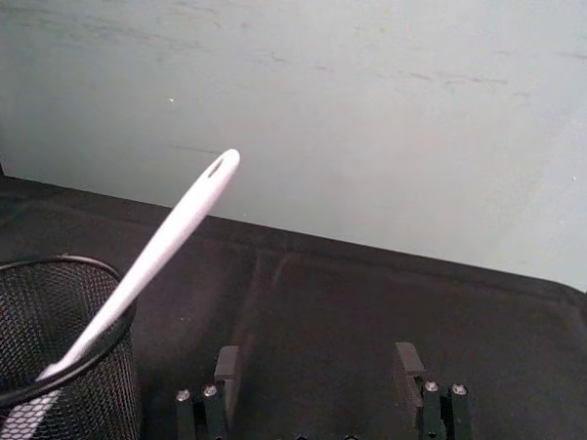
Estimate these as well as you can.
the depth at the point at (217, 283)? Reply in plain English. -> From where the picture was taken, the point at (217, 283) is about 347 millimetres away.
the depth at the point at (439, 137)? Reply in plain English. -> From where the picture was taken, the point at (439, 137) is about 642 millimetres away.
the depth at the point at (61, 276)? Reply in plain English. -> From where the picture was taken, the point at (61, 276) is about 204 millimetres away.
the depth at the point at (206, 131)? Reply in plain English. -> From where the picture was taken, the point at (206, 131) is about 714 millimetres away.
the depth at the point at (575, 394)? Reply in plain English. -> From where the picture was taken, the point at (575, 394) is about 294 millimetres away.
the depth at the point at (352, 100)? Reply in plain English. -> From where the picture was taken, the point at (352, 100) is about 639 millimetres away.
